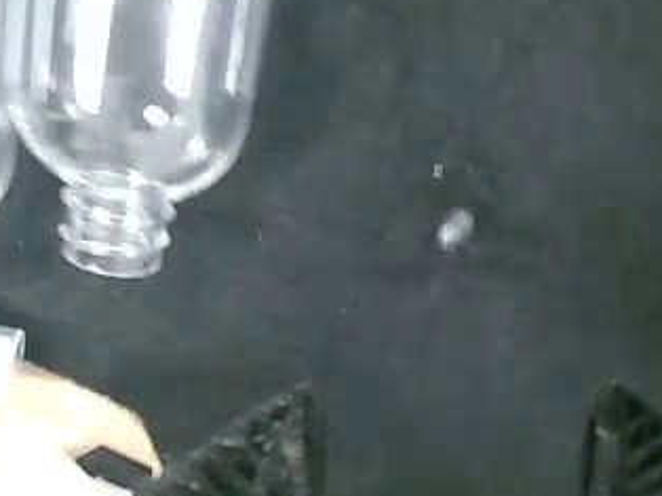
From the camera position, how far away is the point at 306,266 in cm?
21.0

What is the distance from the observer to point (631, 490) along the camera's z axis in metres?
0.105

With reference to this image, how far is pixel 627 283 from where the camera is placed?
0.696 feet

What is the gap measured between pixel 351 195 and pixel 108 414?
75 mm

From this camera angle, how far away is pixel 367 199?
20.6 cm

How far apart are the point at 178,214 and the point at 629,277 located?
0.101 m

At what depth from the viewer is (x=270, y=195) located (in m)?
0.205

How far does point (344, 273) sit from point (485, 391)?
0.145 feet

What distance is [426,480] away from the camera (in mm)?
226

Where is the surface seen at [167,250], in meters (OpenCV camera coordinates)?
(-0.035, 0.001, 0.210)

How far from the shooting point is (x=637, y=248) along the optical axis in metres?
0.209

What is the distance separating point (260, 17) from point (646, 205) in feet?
0.300

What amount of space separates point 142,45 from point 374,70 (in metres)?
0.049

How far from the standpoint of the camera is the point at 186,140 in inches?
7.03

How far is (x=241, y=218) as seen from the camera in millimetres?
207

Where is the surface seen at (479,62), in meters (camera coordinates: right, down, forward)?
(0.031, -0.038, 0.197)

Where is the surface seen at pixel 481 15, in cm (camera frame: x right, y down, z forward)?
(3.1, -4.7, 19.5)

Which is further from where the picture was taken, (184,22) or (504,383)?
(504,383)

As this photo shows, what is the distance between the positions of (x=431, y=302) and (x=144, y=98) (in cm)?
7.9
